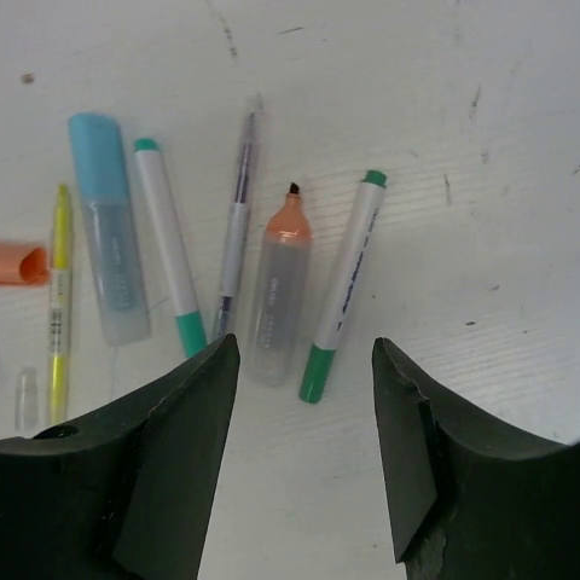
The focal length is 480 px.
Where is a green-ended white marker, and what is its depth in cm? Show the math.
Pixel: (343, 290)
Edges: (309, 403), (377, 171)
Apparent span = sqrt((377 - 309)^2 + (403 - 171)^2) = 242 px
Physical span ≈ 12.6 cm
Distance = focal length * physical span / apparent span = 480 * 12.6 / 242 = 25.0 cm
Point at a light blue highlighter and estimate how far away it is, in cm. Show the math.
Pixel: (109, 241)
Edges: (92, 113), (129, 343)
Apparent span = sqrt((129 - 92)^2 + (343 - 113)^2) = 233 px
Physical span ≈ 12.1 cm
Distance = focal length * physical span / apparent span = 480 * 12.1 / 233 = 24.9 cm
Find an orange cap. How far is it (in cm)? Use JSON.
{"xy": [0, 262], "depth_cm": 24.5}
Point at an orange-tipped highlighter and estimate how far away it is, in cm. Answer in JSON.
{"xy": [278, 290], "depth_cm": 24.6}
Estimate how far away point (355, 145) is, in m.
0.240
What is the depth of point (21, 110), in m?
0.253
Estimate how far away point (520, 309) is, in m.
0.243
